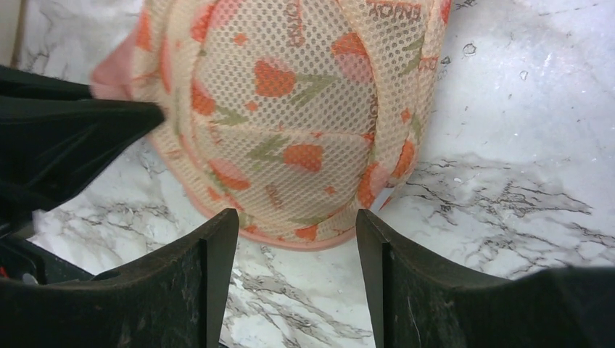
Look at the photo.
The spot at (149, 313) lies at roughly 7 centimeters from the camera.
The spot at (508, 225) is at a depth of 17 centimeters.
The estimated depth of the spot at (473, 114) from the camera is 16 centimeters.
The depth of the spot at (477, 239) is 18 centimeters.
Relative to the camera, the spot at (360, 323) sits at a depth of 22 centimeters.
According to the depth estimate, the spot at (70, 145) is 17 centimeters from the camera.
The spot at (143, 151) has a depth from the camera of 26 centimeters.
